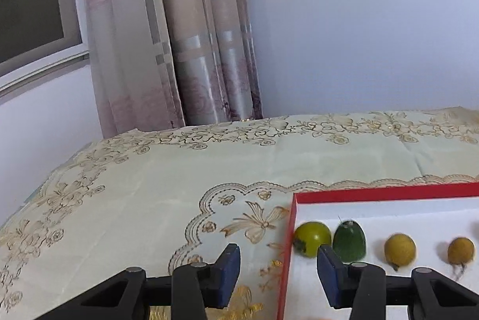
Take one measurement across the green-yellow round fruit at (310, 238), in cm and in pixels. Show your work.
True size ≈ 3.5 cm
Opposite edges: (296, 250), (326, 226)
Size in the image = √((326 - 296)² + (250 - 226)²) = 38 px
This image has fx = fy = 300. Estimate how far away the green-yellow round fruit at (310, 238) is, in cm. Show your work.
Distance from the camera = focal length × true size / size in the image = 300 × 3.5 / 38 = 27.6 cm
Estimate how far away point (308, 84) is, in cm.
122.1
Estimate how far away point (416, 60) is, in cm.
99.9
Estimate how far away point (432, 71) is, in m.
0.997
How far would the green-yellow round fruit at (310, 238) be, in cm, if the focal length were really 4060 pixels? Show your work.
Distance from the camera = focal length × true size / size in the image = 4060 × 3.5 / 38 = 373.9 cm
